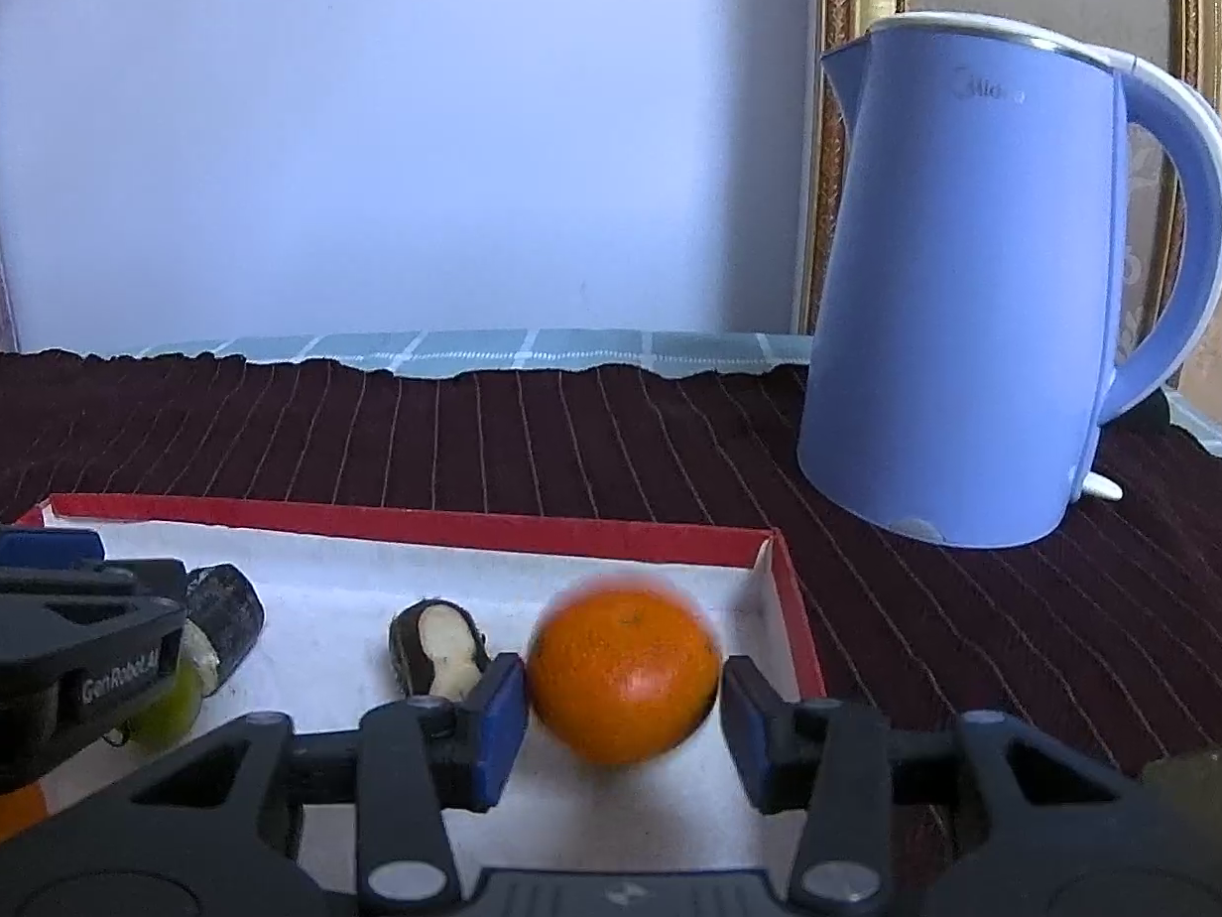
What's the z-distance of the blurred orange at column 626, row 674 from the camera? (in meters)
0.13 meters
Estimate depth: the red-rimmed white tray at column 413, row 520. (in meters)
0.25 meters
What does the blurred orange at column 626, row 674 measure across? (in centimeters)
3 centimeters
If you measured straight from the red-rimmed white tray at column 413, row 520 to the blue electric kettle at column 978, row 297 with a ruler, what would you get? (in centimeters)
24 centimeters
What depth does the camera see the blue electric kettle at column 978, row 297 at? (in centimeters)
27 centimeters
